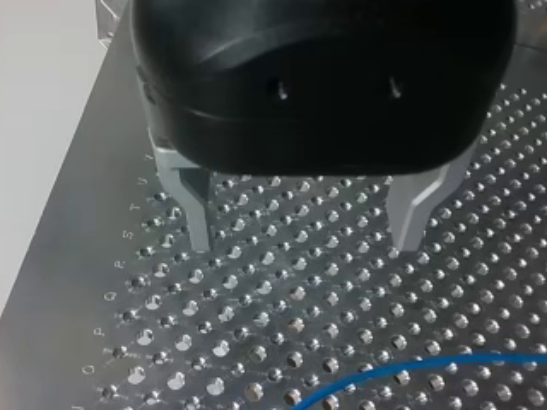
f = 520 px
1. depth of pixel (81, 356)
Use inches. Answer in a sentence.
From the viewpoint of this photo, pixel (81, 356) is 10.1 inches away.
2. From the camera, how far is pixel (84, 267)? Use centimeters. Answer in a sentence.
Along the camera's viewing axis, pixel (84, 267) is 28.4 centimeters out.
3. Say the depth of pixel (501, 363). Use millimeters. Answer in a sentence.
Along the camera's viewing axis, pixel (501, 363) is 301 millimeters out.
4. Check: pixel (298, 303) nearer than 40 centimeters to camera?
Yes
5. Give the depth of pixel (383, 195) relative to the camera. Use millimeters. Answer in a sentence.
Looking through the camera, pixel (383, 195) is about 358 millimeters away.
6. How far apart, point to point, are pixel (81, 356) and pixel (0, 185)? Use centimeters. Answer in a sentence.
The 3D distance between pixel (81, 356) and pixel (0, 185) comes to 12.7 centimeters.
